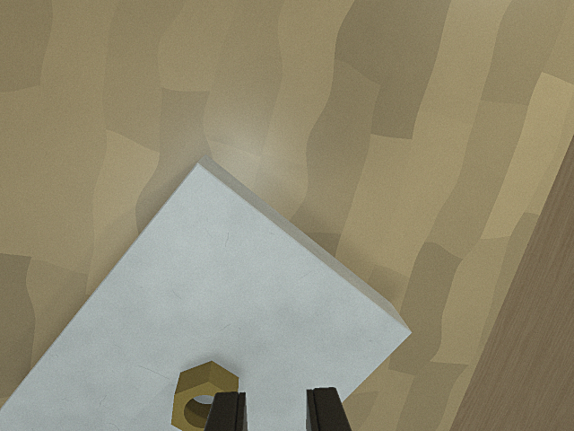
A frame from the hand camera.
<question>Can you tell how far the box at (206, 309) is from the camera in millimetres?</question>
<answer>approx. 240 mm</answer>
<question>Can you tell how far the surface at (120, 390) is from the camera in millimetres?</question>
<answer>approx. 250 mm</answer>
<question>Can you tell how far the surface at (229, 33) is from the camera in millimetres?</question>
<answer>approx. 236 mm</answer>
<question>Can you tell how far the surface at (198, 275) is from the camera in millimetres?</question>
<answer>approx. 233 mm</answer>
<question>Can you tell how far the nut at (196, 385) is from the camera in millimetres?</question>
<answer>approx. 231 mm</answer>
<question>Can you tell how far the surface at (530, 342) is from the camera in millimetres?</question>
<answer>approx. 1067 mm</answer>
